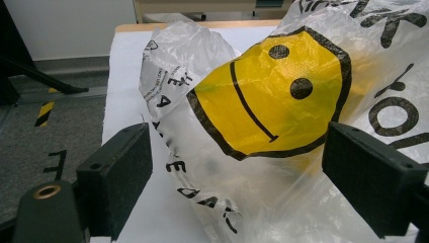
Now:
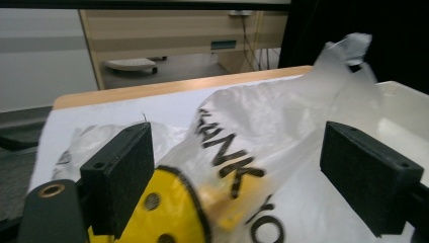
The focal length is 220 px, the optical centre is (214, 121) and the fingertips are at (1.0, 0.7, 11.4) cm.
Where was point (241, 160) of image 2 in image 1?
[388, 13]
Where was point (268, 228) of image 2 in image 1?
[394, 111]
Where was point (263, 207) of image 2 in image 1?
[393, 84]
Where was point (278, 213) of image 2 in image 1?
[408, 95]
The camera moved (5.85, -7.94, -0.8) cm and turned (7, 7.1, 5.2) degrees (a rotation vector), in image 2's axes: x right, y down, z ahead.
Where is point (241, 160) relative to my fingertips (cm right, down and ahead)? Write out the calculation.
Match in image 1: (388, 13)
Lens distortion: small
Corrected for the turn = (388, 13) rotated by (-7, -7.1, -5.2) degrees = (333, 40)
Parallax in y = 40 − 160 = -120 px
Pixels from centre = 40 − 121 = -81 px
Depth = (focal length × move down − pixels from centre × move ahead) ÷ parallax = (220 × (-7.94) − (-81) × (-0.8)) ÷ (-120) = (-1746.8 − 64.8) ÷ (-120) = -1811.6 ÷ (-120) = 15.1 cm
Right of the camera = (x − centre x) × depth ÷ focal length = (241 − 214) × 15.1 ÷ 220 = 1.9 cm
Down from the camera = (y − centre y) × depth ÷ focal length = (160 − 121) × 15.1 ÷ 220 = 2.7 cm
From the fingertips = (right, down, depth) − fingertips = (1.9, 2.7, 15.1) − (1.0, 0.7, 11.4) = (0.9, 2.0, 3.7) cm
Would the fingertips close on that exact spot? no
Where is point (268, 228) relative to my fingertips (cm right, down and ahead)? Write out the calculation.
Match in image 1: (394, 111)
Lens distortion: small
Corrected for the turn = (394, 111) rotated by (-7, -7.1, -5.2) degrees = (352, 124)
Parallax in y = 124 − 228 = -104 px
Pixels from centre = 124 − 121 = 3 px
Depth = (focal length × move down − pixels from centre × move ahead) ÷ parallax = (220 × (-7.94) − 3 × (-0.8)) ÷ (-104) = (-1746.8 − (-2.4)) ÷ (-104) = -1744.4 ÷ (-104) = 16.8 cm
Right of the camera = (x − centre x) × depth ÷ focal length = (268 − 214) × 16.8 ÷ 220 = 4.1 cm
Down from the camera = (y − centre y) × depth ÷ focal length = (228 − 121) × 16.8 ÷ 220 = 8.2 cm
From the fingertips = (right, down, depth) − fingertips = (4.1, 8.2, 16.8) − (1.0, 0.7, 11.4) = (3.1, 7.5, 5.4) cm
Would the fingertips close on that exact spot? no
